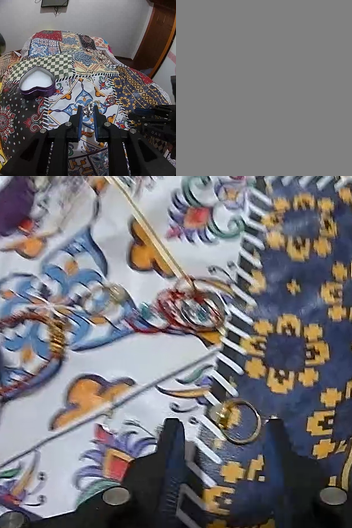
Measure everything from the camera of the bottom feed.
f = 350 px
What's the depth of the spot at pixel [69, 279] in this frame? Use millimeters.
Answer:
194 millimeters
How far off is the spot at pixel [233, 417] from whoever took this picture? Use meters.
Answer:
0.143 meters
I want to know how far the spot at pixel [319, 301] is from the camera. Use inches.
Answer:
6.4 inches
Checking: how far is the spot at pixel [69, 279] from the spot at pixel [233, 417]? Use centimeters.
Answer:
12.2 centimeters
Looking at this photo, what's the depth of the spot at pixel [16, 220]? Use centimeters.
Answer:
22.9 centimeters
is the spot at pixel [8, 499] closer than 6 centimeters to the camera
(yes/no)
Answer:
no
